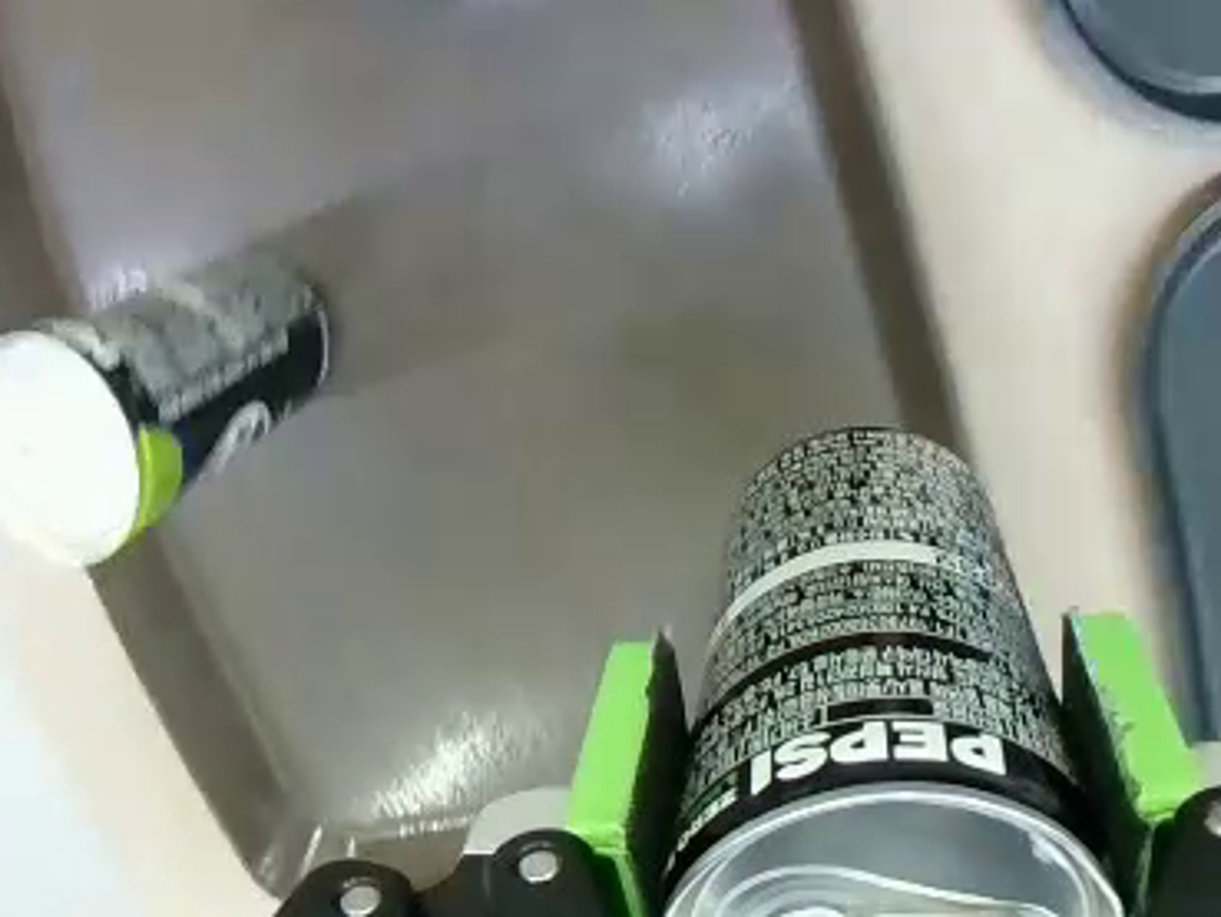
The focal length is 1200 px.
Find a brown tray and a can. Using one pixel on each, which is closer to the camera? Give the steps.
Brown tray: at (587, 206), depth ≈ 33.5 cm
Can: at (888, 895), depth ≈ 11.2 cm
Depths: 11.2 < 33.5
Closer: can
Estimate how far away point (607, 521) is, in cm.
36.2
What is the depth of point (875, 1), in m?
0.32
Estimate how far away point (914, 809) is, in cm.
11.0
